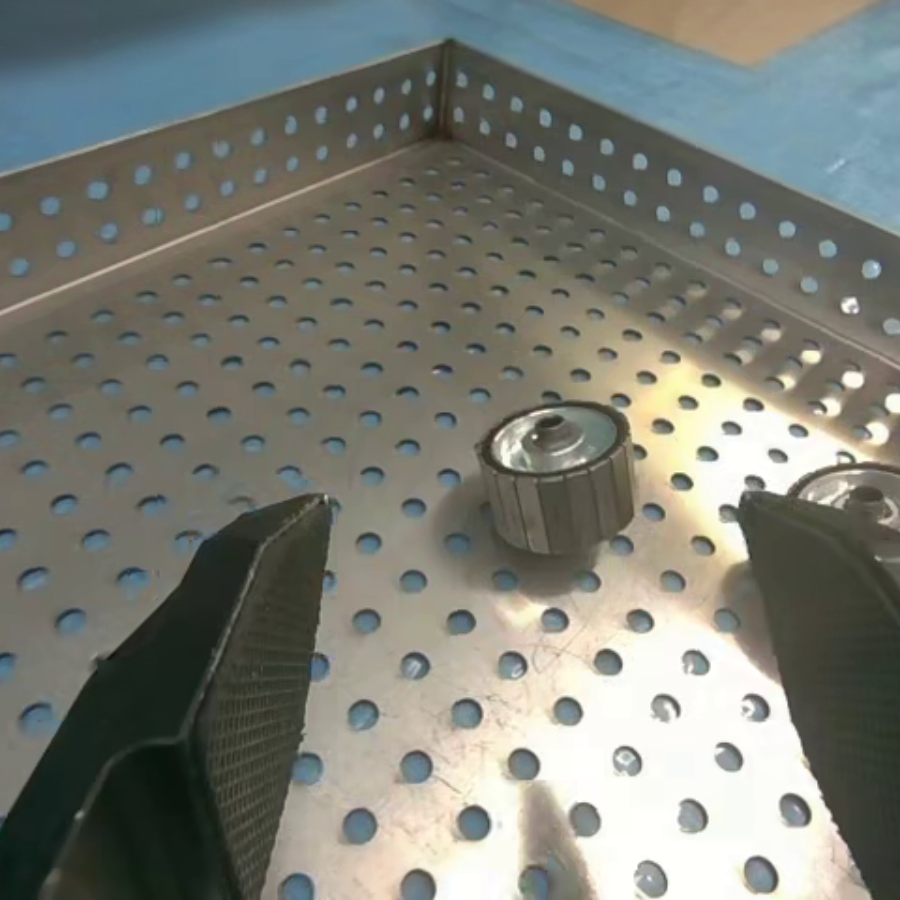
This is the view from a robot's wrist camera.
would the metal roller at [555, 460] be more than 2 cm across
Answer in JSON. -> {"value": true}
